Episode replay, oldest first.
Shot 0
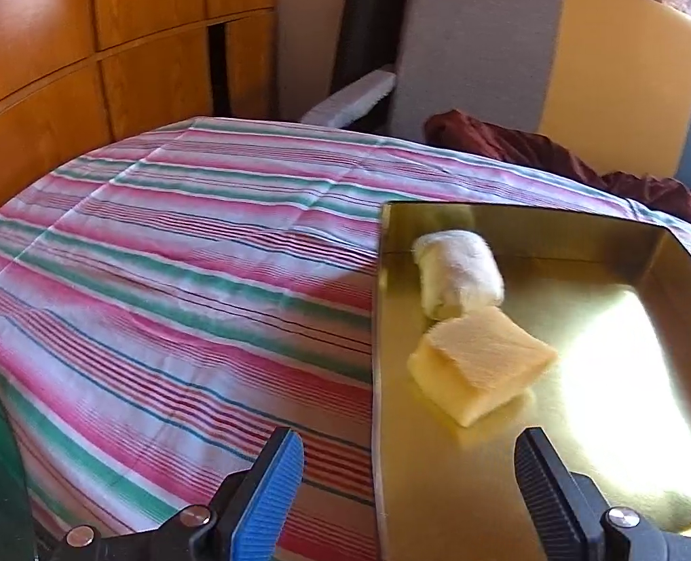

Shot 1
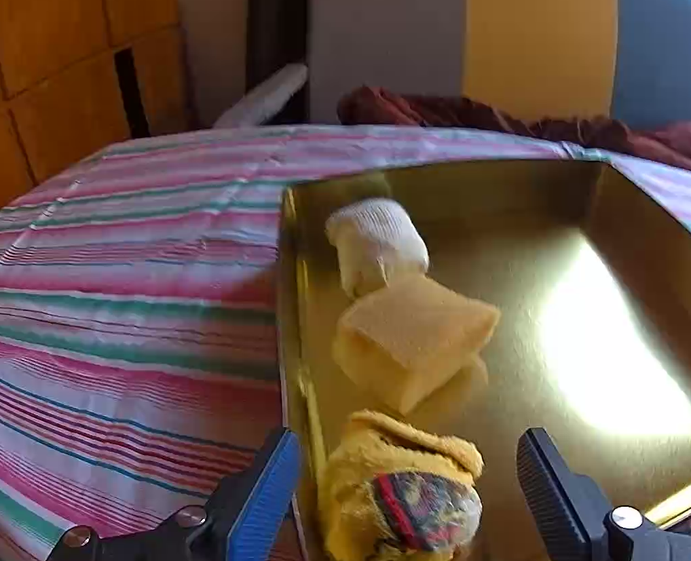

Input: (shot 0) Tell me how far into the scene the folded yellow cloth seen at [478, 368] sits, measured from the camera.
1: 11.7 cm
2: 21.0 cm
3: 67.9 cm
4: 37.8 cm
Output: 2
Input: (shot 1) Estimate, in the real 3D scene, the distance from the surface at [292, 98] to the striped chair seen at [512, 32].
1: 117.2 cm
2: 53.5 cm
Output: 2
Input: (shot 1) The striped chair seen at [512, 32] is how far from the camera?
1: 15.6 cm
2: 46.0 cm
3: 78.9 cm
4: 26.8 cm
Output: 3
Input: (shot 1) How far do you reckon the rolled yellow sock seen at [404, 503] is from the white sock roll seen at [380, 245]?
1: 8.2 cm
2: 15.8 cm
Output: 2
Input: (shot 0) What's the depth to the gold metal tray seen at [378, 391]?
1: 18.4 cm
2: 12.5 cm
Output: 1
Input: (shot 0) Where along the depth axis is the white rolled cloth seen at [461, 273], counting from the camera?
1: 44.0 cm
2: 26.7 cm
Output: 2
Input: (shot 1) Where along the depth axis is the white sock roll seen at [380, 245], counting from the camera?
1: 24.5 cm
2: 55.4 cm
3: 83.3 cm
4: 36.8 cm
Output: 1
